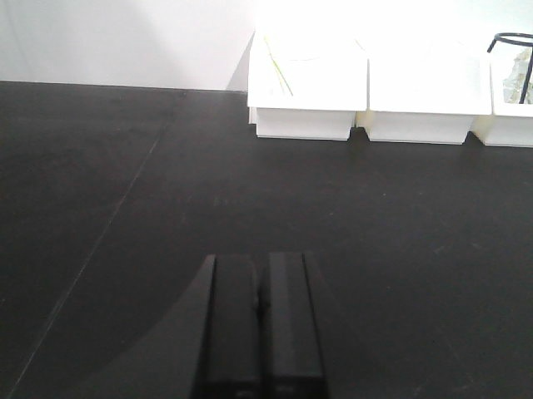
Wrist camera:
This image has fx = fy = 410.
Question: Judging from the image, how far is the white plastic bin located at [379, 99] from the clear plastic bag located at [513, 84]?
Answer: About 23 centimetres, straight-line.

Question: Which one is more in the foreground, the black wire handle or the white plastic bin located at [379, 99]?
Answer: The white plastic bin is nearer the lens.

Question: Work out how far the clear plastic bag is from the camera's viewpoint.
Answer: I'd estimate 60 centimetres.

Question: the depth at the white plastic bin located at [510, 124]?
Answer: The white plastic bin located at [510, 124] sits about 54 centimetres away.

